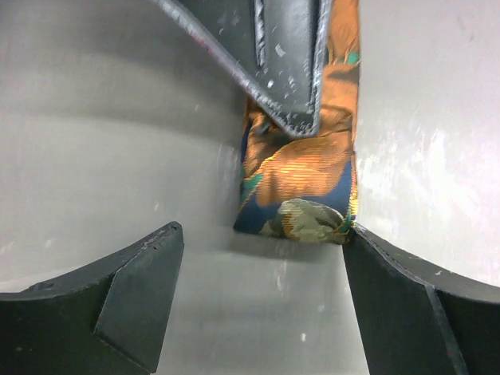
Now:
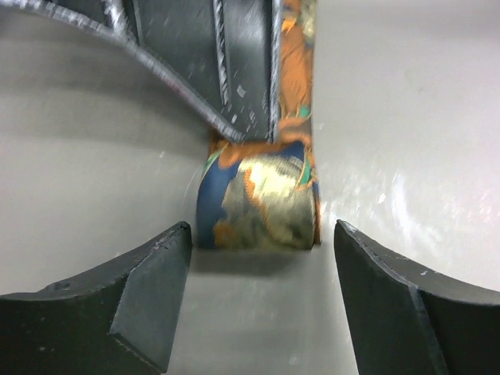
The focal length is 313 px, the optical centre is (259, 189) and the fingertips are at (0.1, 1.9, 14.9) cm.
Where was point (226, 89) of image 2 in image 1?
[263, 48]
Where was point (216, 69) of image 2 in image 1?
[252, 21]
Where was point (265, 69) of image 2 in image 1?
[310, 24]
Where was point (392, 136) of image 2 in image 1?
[436, 90]
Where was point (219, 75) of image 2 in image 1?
[256, 29]
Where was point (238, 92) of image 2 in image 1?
[276, 51]
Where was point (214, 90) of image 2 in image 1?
[249, 48]
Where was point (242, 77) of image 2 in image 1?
[282, 32]
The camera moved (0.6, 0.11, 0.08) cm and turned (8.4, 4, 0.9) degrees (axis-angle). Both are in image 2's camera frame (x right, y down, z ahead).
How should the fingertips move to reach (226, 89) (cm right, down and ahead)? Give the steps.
Match in image 1: (263, 48)
Lens distortion: small
Without the rotation = (263, 48) rotated by (-8.4, -4, -0.9) degrees = (240, 100)
Parallax in x = 240 - 226 = 14 px
Pixels from centre = 240 - 259 = -19 px
Depth = (focal length × move right - pixels from centre × move ahead) / parallax = (313 × 0.6 - (-19) × 0.08) / 14 = (187.8 - (-1.52)) / 14 = 189.32 / 14 = 13.5 cm
Right of the camera = (x - centre x) × depth / focal length = (226 - 259) × 13.5 / 313 = -1.4 cm
Down from the camera = (y - centre y) × depth / focal length = (89 - 189) × 13.5 / 313 = -4.3 cm
From the fingertips = (right, down, depth) - fingertips = (-1.4, -4.3, 13.5) - (0.1, 1.9, 14.9) = (-1.5, -6.2, -1.4) cm
Between the fingers? no
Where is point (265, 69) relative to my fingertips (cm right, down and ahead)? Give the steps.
Match in image 1: (310, 24)
Lens distortion: too large to triangulate
Depth by eye ≈ 13.2 cm
Right of the camera = (x - centre x) × depth / focal length = (265 - 259) × 13.2 / 313 = 0.3 cm
Down from the camera = (y - centre y) × depth / focal length = (69 - 189) × 13.2 / 313 = -5.1 cm
From the fingertips = (right, down, depth) - fingertips = (0.3, -5.1, 13.2) - (0.1, 1.9, 14.9) = (0.2, -7.0, -1.7) cm
Between the fingers? no
